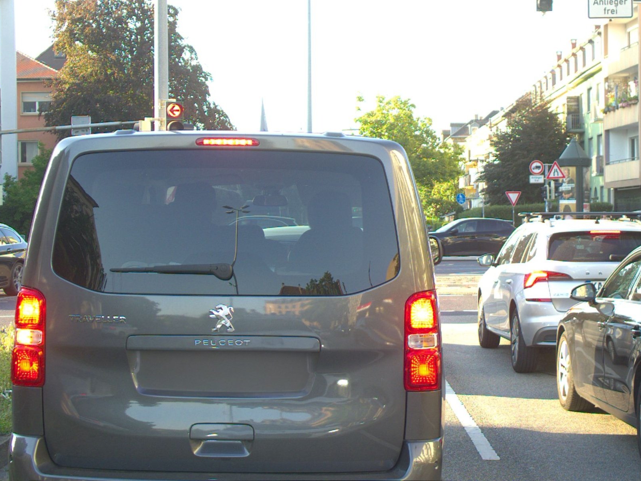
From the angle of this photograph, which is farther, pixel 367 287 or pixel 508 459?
pixel 508 459

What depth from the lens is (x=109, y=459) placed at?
5498 mm

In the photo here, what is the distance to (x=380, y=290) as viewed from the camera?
5.45 metres

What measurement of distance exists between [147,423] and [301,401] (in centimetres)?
62

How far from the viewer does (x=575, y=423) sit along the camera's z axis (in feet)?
34.5

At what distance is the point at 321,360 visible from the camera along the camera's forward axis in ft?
18.0

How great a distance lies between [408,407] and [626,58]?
68.1 metres

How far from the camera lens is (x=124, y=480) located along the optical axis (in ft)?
18.2

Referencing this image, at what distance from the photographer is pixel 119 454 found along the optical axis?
18.1 feet

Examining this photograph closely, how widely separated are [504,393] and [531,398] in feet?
1.10

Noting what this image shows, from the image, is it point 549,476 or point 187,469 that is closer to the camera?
point 187,469

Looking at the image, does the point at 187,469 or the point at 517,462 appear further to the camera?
the point at 517,462

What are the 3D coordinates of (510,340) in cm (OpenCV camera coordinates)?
(224, 117, 1615)

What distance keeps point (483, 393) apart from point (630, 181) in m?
60.2

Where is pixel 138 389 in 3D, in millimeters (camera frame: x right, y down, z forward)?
(-729, 591, 5516)

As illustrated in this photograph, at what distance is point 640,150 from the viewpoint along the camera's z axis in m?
73.0

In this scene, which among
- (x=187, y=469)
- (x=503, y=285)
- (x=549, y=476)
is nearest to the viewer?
(x=187, y=469)

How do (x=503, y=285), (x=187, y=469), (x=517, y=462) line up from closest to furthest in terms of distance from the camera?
(x=187, y=469) < (x=517, y=462) < (x=503, y=285)

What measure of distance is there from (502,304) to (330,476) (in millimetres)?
10161

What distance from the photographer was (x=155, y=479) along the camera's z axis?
5496 millimetres

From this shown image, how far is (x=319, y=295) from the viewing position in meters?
5.44

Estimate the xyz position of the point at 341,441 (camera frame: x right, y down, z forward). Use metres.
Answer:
(0.08, 0.80, 5.48)

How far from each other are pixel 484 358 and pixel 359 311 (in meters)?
10.1
